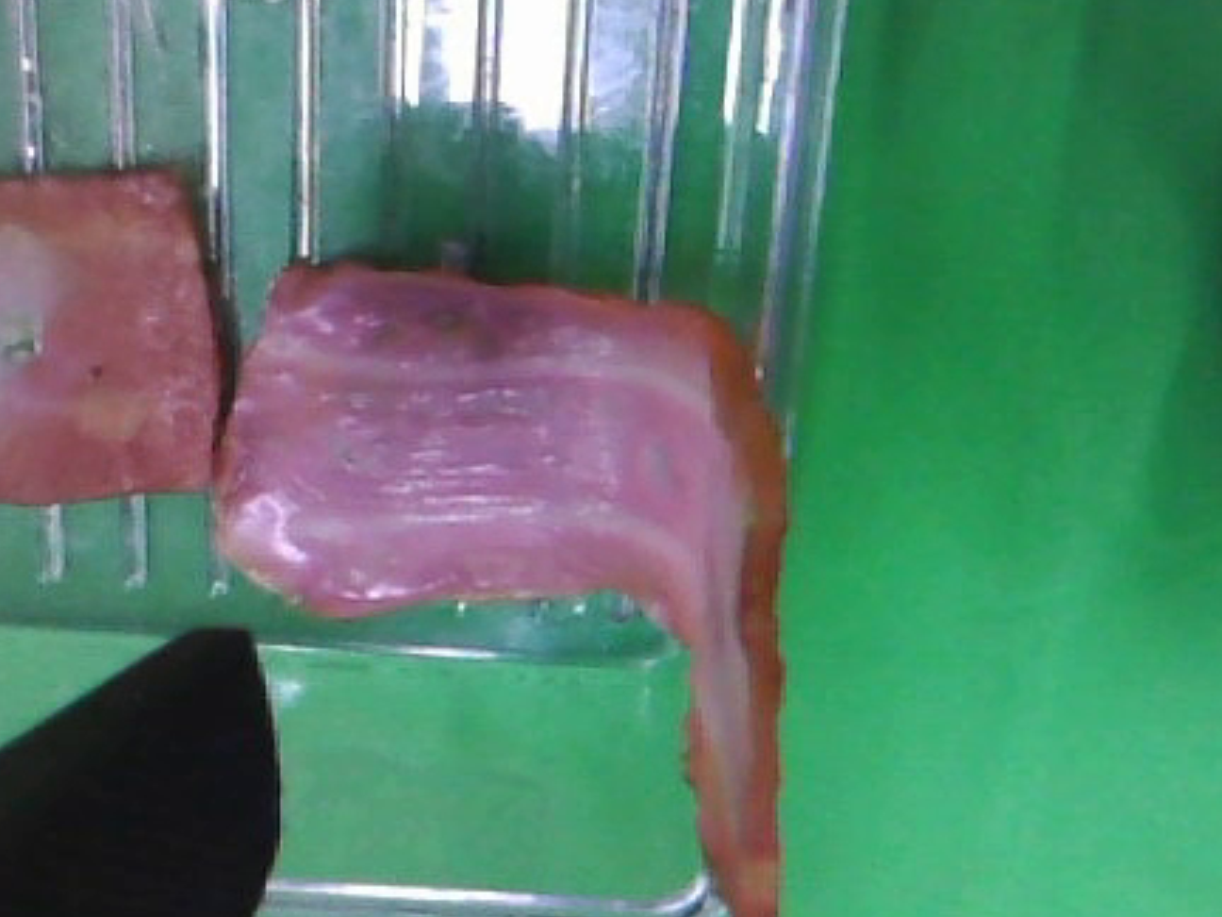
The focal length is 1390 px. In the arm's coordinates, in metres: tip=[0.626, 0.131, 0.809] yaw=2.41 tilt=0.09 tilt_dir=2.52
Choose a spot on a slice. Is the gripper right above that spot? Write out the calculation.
Slice: pixel (69, 326)
Going straight down, the gripper lands at: (762, 389)
Offset right in the image ≈ -0.088 m
Offset up in the image ≈ 0.011 m
Image right, in the arm's axes = (cos(yaw), sin(yaw)) = (cos(2.41), sin(2.41)) = (-0.744, 0.668)
Image up, in the arm's axes = (-sin(yaw), cos(yaw)) = (-0.668, -0.744)
Move = offset right × image right + offset up × image up = -0.088 × (-0.744, 0.668) + 0.011 × (-0.668, -0.744) = (0.058, -0.067) m
Target = tip + move = (0.626, 0.131) + (0.058, -0.067) = (0.684, 0.064) m
Distance to move = √(0.058² + (-0.067)²) = 0.089 m
Lined up (within 0.02 m)? 0.089 ≥ 0.02, so no
